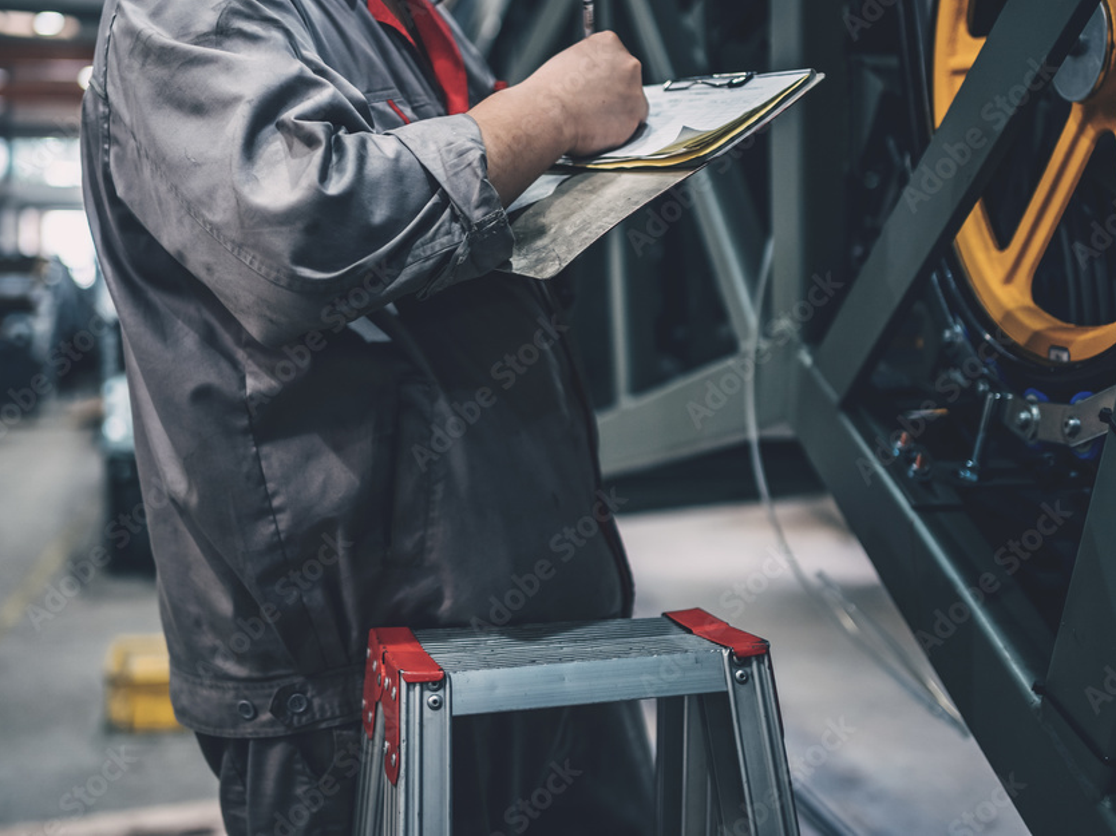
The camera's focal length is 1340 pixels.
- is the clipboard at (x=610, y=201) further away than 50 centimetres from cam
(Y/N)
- Y
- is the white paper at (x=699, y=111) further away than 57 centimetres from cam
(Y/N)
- Y
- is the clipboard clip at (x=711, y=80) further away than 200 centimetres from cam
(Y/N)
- N
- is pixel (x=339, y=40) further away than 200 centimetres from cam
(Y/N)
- N
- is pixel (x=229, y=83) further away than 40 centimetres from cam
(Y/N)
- Y
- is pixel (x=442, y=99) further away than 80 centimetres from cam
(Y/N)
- Y
